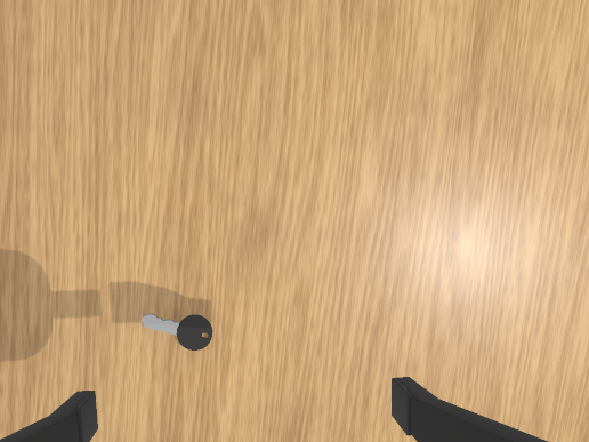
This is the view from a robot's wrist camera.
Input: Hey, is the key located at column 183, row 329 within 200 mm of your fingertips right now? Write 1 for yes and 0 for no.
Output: 1
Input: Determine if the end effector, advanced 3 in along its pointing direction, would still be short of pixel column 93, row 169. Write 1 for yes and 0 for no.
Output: 1
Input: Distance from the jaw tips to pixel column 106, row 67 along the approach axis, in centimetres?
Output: 11.1 cm
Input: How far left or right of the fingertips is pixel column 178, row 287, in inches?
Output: Left 1.5 in
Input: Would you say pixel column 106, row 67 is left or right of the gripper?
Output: Left
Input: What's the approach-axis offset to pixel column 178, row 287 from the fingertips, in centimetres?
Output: 11.3 cm
